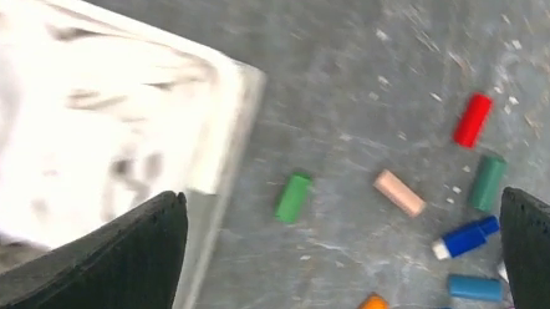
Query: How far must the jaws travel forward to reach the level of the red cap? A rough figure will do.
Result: The axial distance from the jaws to the red cap is 119 mm.
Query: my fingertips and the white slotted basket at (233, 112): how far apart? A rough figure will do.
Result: The Euclidean distance from the gripper fingertips to the white slotted basket is 111 mm.
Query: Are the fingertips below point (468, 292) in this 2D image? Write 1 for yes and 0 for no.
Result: 0.
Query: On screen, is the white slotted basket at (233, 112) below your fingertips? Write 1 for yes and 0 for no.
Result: 0.
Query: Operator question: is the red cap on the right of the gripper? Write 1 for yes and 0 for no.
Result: 1
